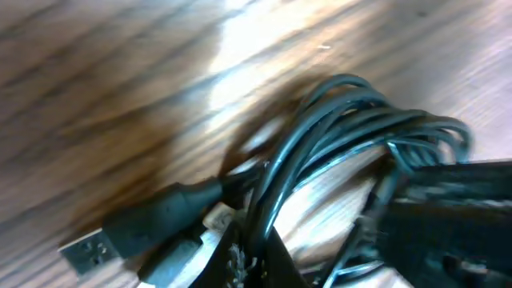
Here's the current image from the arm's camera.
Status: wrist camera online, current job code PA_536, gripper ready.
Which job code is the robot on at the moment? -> PA_536
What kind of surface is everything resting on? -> It's a brown surface with a wood grain and a bit of shine.
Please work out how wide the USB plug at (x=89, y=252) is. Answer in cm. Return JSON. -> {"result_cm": 1.3}
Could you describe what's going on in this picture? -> A bundle of dark cable, looped and gathered together, is seen close up with black connectors beside it. It lies on a brown wood-grain surface with bright light reflecting off it. Blurry black parts, probably from the gripper, show at the lower right.
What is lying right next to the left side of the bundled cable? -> Black connectors with metal-looking ends are next to it.
